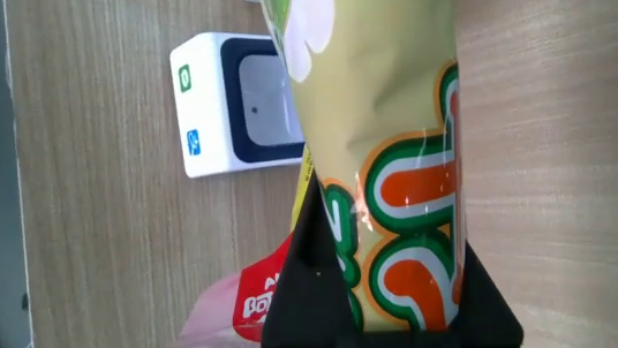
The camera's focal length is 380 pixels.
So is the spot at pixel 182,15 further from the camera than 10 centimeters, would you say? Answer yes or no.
Yes
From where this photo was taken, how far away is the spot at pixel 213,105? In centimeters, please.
About 24.9 centimeters
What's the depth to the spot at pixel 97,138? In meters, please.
About 0.257 meters
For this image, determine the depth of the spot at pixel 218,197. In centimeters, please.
About 30.3 centimeters
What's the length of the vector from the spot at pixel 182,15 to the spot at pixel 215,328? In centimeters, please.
About 25.8 centimeters
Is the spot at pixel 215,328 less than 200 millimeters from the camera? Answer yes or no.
Yes
